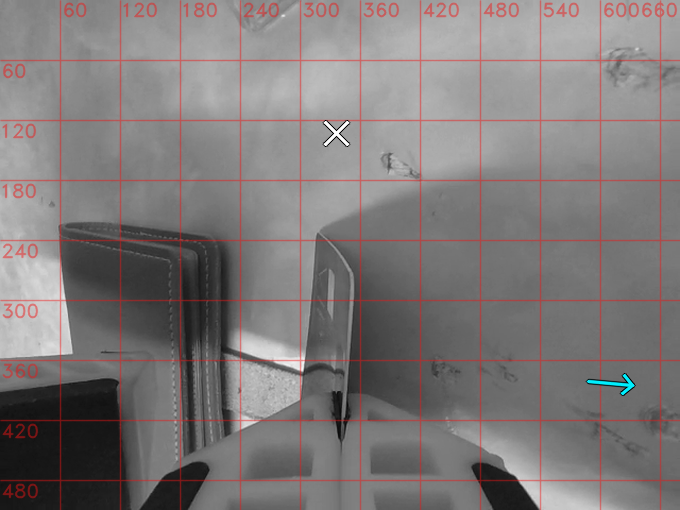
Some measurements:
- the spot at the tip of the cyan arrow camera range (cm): 8.7
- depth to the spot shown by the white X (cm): 11.6
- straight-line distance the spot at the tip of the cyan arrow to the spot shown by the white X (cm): 9.2
